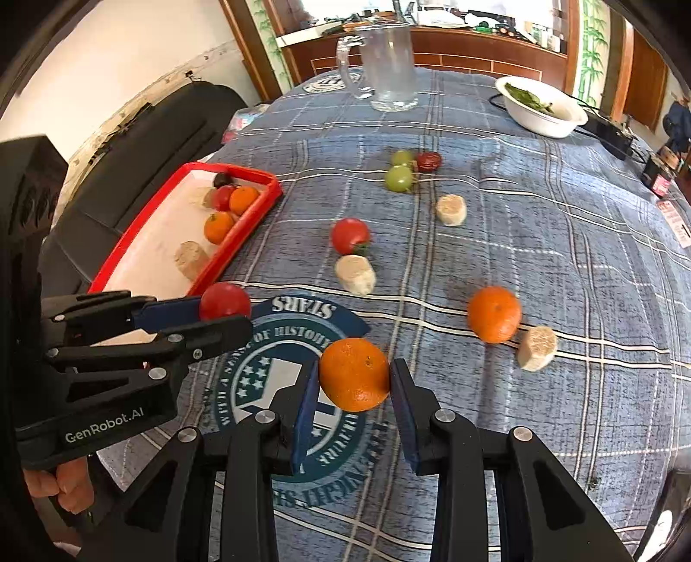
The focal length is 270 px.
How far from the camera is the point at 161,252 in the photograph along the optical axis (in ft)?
0.878

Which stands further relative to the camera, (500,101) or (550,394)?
(500,101)

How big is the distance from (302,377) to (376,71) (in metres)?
0.409

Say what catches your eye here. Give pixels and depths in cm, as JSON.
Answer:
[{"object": "orange", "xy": [355, 374], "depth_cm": 11.1}]

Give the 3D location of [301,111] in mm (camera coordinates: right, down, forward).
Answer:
(-92, -336, 388)

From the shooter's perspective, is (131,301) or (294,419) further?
(131,301)

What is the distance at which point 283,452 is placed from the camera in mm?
67

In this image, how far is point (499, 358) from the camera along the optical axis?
0.155 meters

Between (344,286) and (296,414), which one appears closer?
(296,414)

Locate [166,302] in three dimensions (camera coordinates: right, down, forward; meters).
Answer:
(-0.107, 0.003, 0.127)

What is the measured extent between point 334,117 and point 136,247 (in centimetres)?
35.9

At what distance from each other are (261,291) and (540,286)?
0.755ft

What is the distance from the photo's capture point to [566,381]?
135 millimetres

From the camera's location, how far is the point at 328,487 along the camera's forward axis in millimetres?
138

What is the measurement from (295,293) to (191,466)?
0.541 feet

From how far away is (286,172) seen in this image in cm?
29.7

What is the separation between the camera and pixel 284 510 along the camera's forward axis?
0.434 feet

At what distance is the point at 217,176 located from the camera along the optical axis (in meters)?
0.278
